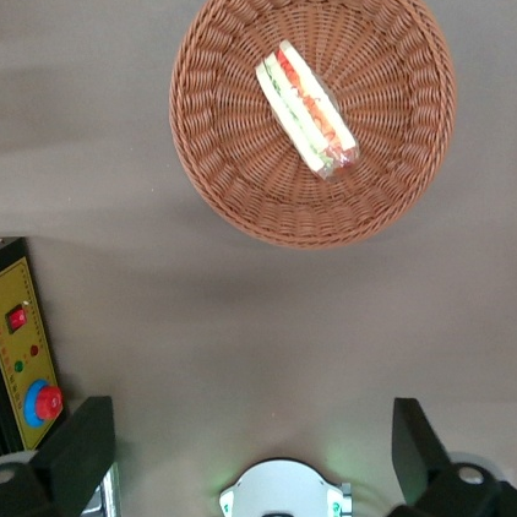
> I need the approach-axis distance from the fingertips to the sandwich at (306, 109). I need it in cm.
30.8
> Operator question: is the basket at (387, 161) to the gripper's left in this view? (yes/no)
no
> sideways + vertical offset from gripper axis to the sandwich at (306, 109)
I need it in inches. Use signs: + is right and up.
+1.1, +5.4
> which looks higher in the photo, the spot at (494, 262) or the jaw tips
the spot at (494, 262)
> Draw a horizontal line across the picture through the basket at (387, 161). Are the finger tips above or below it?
below
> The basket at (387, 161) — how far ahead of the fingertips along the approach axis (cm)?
40.1
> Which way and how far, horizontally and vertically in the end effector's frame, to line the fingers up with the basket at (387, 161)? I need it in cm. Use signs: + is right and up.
+12.4, +9.2
